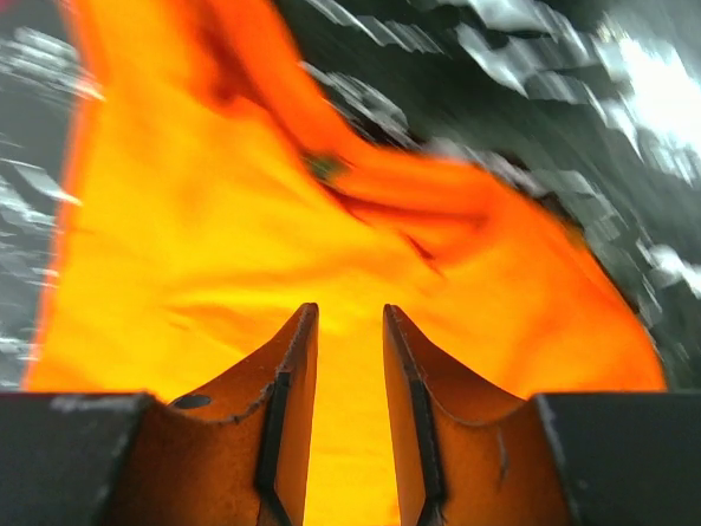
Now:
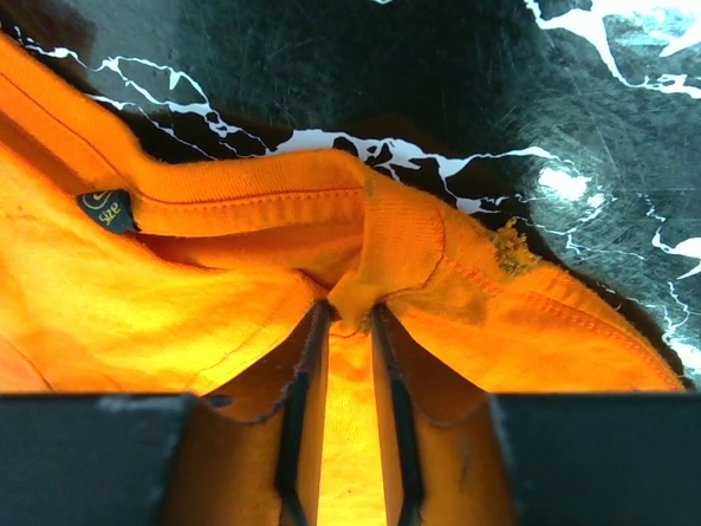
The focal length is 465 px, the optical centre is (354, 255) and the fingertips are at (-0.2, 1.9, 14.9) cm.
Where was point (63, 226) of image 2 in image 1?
[274, 175]
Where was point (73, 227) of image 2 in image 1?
[284, 176]
